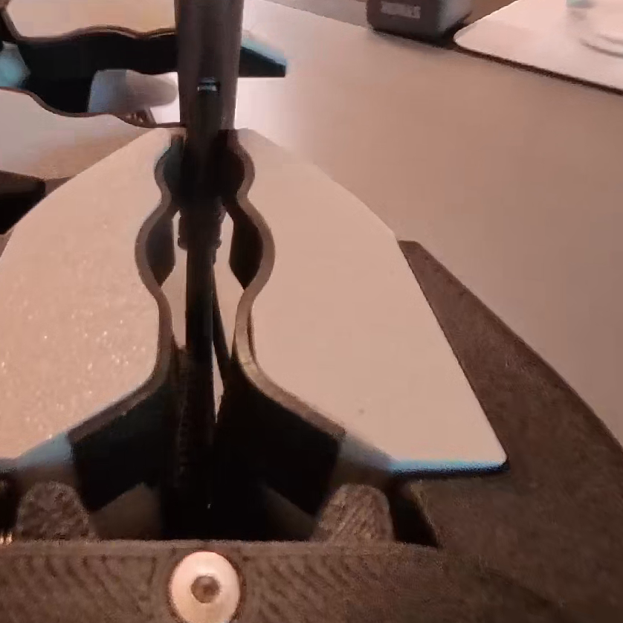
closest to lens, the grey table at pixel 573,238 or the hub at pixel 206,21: The hub.
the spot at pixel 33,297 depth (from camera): 79 mm.
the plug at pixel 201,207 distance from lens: 132 mm.
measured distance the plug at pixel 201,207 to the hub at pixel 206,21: 43 mm.
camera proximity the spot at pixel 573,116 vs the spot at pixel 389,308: The spot at pixel 389,308.
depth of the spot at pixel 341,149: 392 mm.
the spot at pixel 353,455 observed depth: 72 mm.
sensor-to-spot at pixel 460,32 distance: 494 mm.
